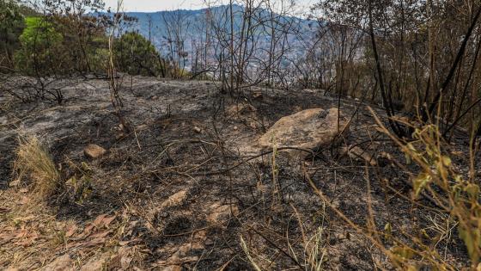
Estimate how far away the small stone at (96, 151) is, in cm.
237.7
